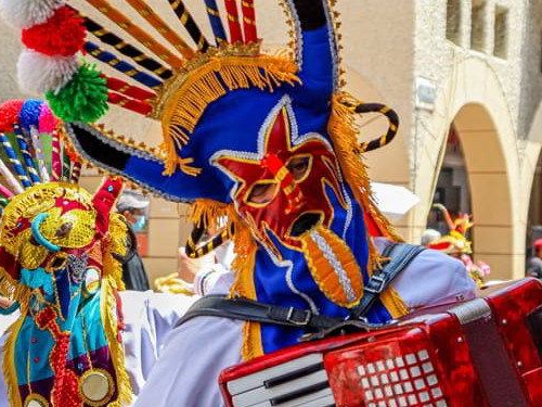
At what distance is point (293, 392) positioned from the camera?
98.5 inches

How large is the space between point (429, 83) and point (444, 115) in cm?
64

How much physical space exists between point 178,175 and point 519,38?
1257 centimetres

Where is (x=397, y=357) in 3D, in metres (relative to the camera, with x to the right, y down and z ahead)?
(0.28, 0.34, 2.50)

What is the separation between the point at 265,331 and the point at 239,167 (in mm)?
452

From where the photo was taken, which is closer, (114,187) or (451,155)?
(114,187)

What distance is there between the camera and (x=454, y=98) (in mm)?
13462

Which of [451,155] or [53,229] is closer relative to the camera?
[53,229]

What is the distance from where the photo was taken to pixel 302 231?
10.0 ft

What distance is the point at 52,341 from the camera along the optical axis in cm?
515

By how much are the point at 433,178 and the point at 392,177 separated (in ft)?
2.39

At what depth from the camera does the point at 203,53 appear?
10.4 feet

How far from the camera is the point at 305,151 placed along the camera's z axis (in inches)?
123

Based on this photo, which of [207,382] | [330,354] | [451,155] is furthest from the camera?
[451,155]

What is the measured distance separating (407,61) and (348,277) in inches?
377

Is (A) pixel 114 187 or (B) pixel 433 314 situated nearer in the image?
(B) pixel 433 314

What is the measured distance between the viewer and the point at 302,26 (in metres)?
3.08

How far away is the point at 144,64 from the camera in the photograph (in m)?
3.15

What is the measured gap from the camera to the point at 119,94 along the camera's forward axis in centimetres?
318

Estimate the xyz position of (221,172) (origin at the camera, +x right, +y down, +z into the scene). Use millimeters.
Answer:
(-137, -87, 3159)

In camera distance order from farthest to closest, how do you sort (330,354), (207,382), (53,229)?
(53,229) → (207,382) → (330,354)

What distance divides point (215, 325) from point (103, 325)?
223 cm

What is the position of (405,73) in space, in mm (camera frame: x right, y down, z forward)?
(1461, -1409, 12366)
